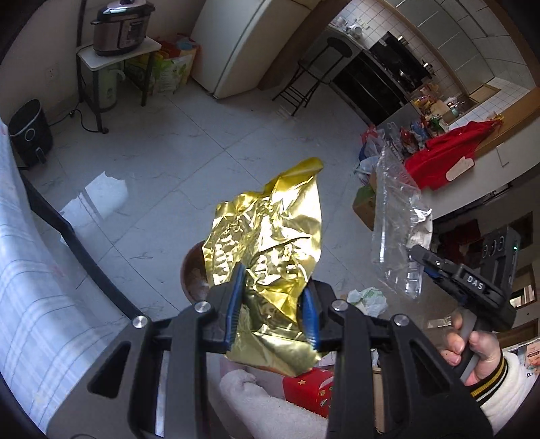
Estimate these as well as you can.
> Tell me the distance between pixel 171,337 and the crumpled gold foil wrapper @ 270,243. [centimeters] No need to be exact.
7
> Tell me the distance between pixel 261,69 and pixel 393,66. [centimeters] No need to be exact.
224
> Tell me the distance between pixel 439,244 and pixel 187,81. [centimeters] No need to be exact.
367
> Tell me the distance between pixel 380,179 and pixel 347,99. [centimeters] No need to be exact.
290
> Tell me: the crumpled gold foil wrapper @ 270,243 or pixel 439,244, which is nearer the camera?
crumpled gold foil wrapper @ 270,243
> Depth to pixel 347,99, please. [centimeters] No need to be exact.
243
